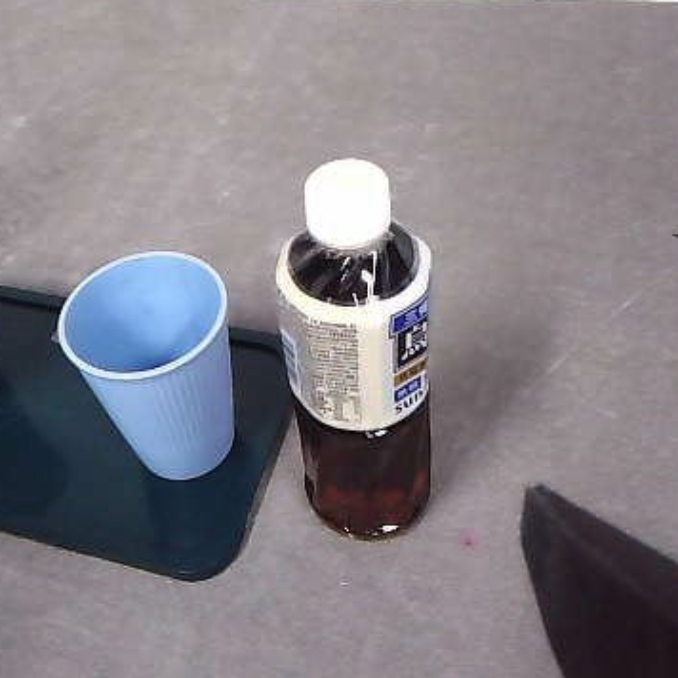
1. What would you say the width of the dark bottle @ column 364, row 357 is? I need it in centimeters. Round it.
6 centimeters
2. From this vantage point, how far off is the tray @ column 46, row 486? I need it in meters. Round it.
0.47 meters
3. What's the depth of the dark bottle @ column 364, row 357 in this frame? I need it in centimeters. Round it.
33 centimeters
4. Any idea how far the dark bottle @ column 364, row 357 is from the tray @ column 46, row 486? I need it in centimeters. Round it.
23 centimeters
